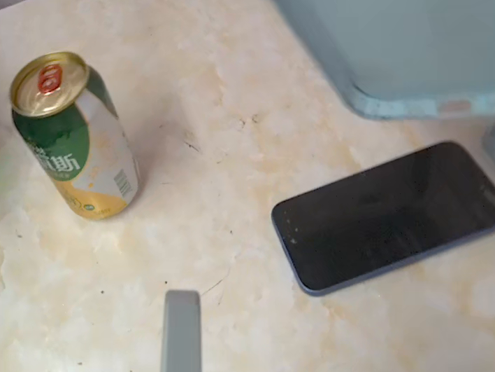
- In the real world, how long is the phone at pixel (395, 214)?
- Physically, the phone at pixel (395, 214) is about 0.147 m in length.
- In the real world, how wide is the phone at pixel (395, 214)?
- The real-world width of the phone at pixel (395, 214) is close to 0.072 m.
